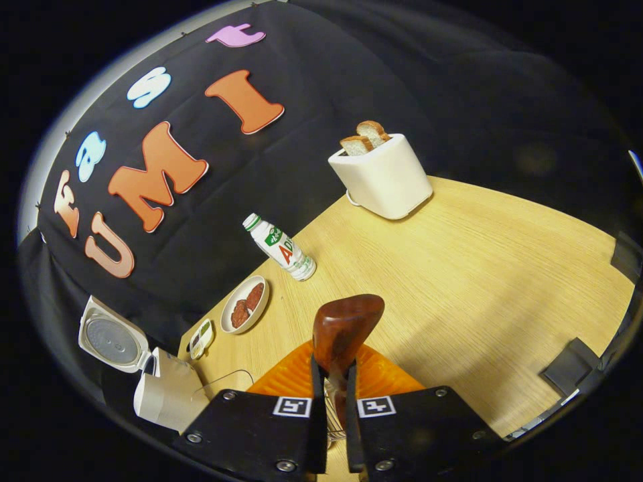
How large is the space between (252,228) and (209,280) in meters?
0.557

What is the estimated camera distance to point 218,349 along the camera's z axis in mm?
476

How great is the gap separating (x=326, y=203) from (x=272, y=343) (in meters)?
0.560

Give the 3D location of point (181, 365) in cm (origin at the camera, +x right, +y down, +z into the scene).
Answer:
(-38.5, 37.2, 38.5)

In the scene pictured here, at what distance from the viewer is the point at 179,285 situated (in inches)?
29.81

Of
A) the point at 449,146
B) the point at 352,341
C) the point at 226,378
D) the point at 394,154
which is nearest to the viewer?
the point at 352,341

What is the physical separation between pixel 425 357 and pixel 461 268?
0.429 feet

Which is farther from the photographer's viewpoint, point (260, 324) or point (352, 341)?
point (260, 324)

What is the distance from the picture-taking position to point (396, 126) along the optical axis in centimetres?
66.8

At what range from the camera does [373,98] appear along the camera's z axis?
599mm

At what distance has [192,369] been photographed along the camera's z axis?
41.0 centimetres

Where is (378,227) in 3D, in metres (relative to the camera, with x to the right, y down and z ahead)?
(0.113, -0.031, 0.416)

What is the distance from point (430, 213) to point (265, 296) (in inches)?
16.23

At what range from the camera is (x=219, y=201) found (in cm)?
66.1

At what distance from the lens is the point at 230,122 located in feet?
1.796

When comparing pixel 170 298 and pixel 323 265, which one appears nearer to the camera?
pixel 323 265

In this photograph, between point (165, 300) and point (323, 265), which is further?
point (165, 300)

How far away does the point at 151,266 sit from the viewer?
0.685m

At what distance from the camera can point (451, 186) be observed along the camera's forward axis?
34.7 cm

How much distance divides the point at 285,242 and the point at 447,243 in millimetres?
287

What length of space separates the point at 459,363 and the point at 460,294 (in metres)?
0.093

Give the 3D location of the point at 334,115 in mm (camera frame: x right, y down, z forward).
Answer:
(38, -488, 614)

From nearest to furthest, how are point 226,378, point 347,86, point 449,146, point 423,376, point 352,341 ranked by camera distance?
point 352,341
point 423,376
point 226,378
point 347,86
point 449,146
